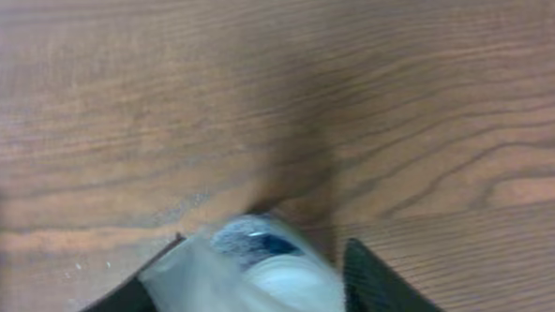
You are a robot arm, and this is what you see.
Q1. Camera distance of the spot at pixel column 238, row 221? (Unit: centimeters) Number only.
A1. 22.1

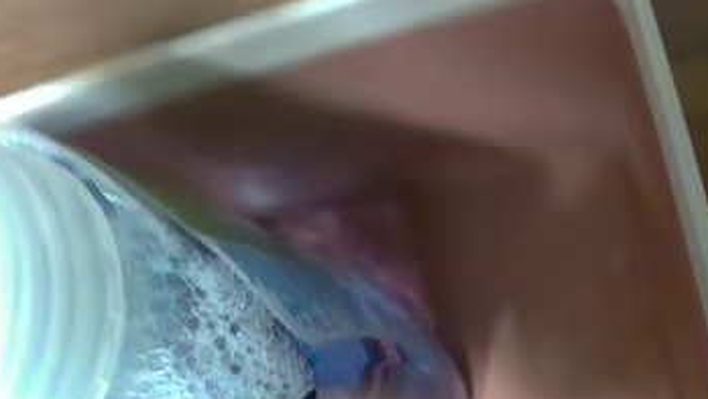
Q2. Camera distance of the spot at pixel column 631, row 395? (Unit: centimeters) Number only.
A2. 14.7

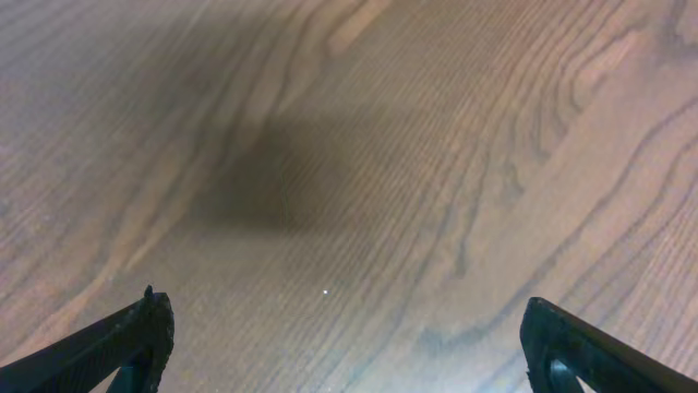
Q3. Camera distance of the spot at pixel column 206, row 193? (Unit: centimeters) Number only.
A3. 25.9

